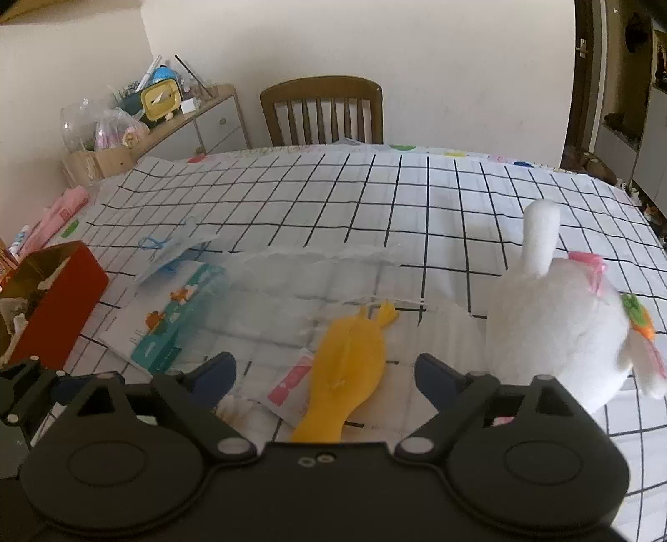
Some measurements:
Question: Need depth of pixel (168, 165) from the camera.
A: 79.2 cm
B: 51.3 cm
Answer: B

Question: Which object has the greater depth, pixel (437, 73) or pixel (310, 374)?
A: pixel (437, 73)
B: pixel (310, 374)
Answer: A

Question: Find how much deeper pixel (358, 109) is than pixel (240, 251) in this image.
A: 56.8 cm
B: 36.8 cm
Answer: A

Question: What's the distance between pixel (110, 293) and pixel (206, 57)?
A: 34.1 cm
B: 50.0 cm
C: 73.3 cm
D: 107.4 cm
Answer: D

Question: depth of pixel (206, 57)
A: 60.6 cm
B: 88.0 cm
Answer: B

